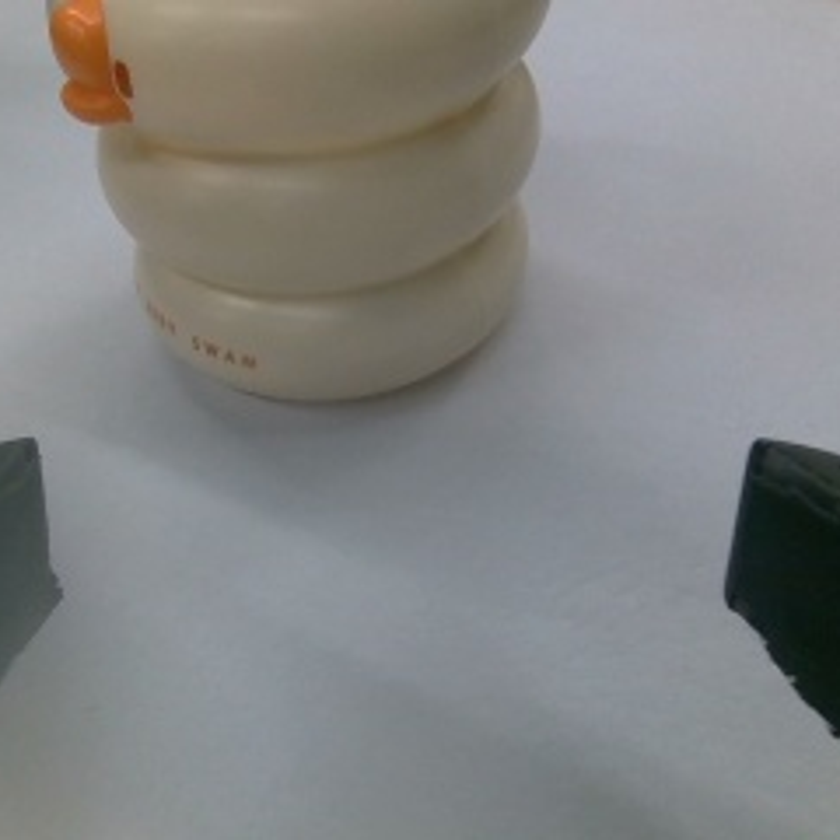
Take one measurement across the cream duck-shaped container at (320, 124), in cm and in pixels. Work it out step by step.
True span ≈ 8.6 cm
Opposite edges: (110, 199), (516, 199)
Apparent span = 516 − 110 = 406 px
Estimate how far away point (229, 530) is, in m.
0.166
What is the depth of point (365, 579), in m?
0.153
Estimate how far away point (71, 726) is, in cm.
13.9
